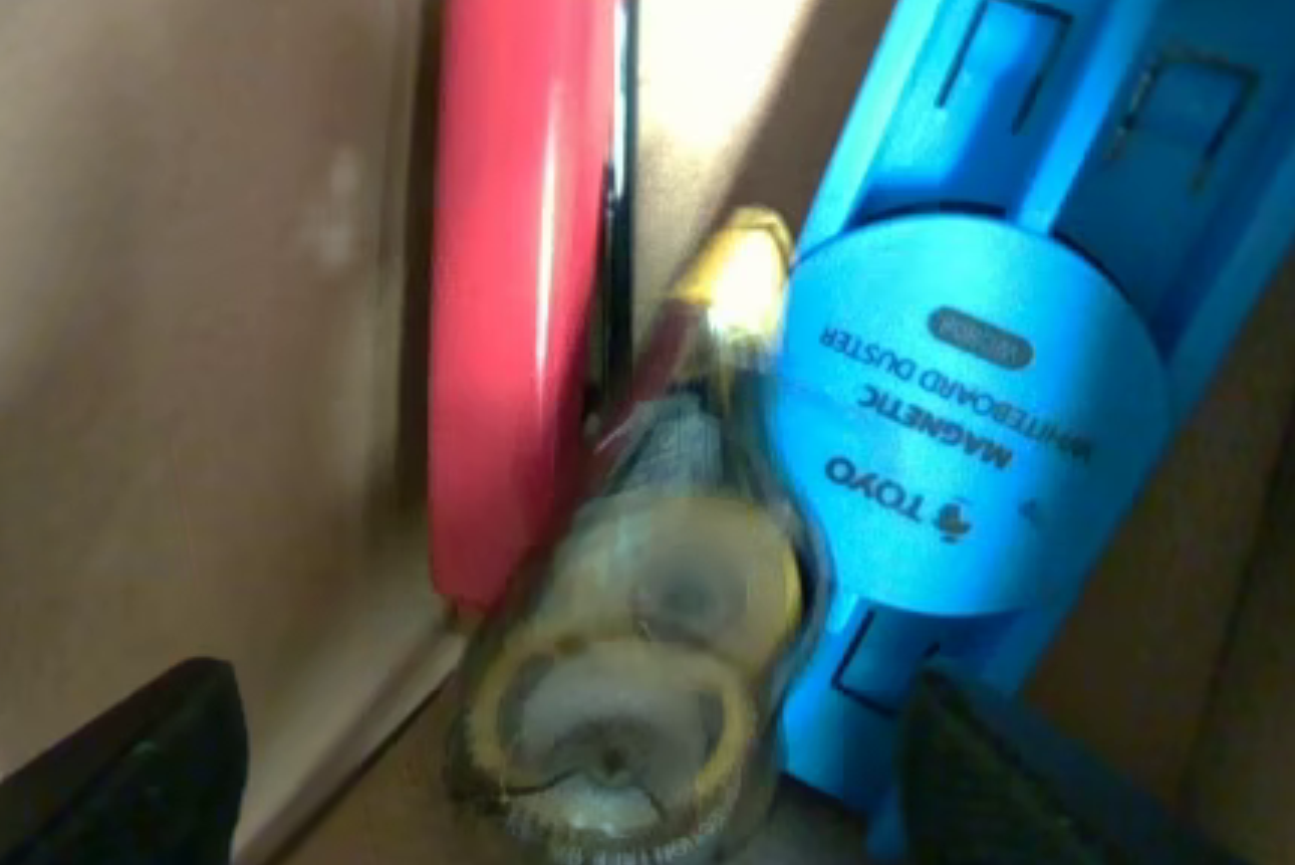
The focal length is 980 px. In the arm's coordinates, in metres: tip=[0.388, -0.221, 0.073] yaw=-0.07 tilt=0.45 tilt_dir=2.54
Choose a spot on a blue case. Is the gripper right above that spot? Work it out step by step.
Blue case: at (1160, 7)
Spot straight below the gripper: (712, 495)
Offset right in the image ≈ 0.052 m
Offset up in the image ≈ 0.070 m
Image right, in the arm's axes = (cos(yaw), sin(yaw)) = (cos(-0.07), sin(-0.07)) = (0.998, -0.070)
Image up, in the arm's axes = (-sin(yaw), cos(yaw)) = (0.070, 0.998)
Move = offset right * image right + offset up * image up = 0.052 * (0.998, -0.070) + 0.070 * (0.070, 0.998) = (0.057, 0.066) m
Target = tip + move = (0.388, -0.221) + (0.057, 0.066) = (0.445, -0.155) m
Length of the move = sqrt(0.057^2 + 0.066^2) = 0.087 m
Lined up (within 0.02 m)? 0.087 >= 0.02, so no
